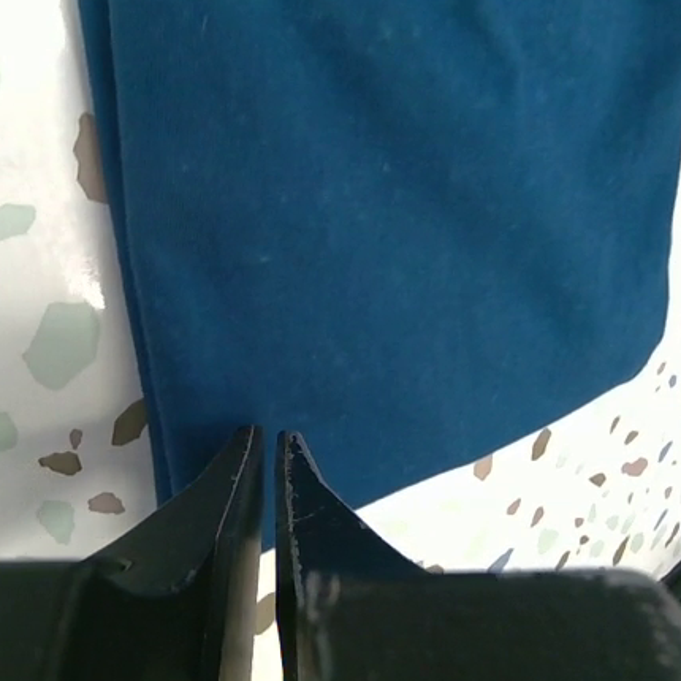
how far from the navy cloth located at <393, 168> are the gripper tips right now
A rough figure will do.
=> Roughly 8 cm
